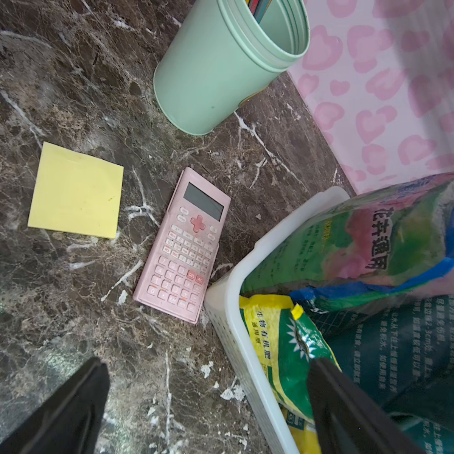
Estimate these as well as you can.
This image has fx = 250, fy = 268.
What is the length of the pink calculator seen at (181, 245) at its widest or tallest, whichever is longer, in mm? Answer in JSON.

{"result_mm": 160}

Estimate depth: the pink calculator seen at (181, 245). I need it in mm. Answer in JSON.

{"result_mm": 295}

